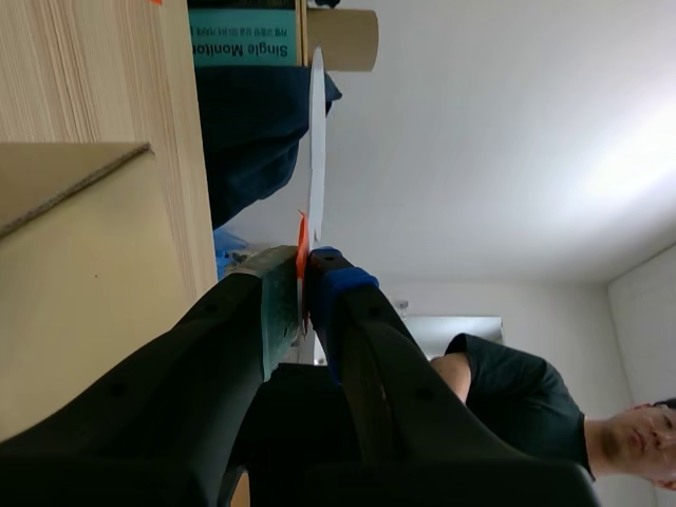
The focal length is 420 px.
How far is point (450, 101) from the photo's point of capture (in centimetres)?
120.0

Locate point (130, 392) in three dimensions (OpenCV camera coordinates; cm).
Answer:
(-3.2, 2.1, 6.2)

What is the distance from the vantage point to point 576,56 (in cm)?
103.4

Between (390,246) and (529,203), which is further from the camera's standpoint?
(390,246)

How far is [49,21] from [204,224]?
0.27 meters

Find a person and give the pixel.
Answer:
(527, 407)

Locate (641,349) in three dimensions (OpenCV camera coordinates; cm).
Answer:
(154.5, 51.0, 212.1)

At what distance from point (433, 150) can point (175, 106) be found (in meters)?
1.13

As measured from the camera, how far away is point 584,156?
4.506 ft

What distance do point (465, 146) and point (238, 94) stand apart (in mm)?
1028

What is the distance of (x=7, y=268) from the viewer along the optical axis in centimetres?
9.2

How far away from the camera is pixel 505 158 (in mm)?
1416

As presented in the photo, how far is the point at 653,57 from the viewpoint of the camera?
1022 millimetres

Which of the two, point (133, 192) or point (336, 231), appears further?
point (336, 231)

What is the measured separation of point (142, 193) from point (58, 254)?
0.04 meters

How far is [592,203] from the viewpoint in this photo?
1626 millimetres

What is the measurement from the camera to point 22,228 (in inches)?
3.79

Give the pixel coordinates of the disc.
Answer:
(315, 137)

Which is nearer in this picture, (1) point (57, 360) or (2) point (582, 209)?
(1) point (57, 360)
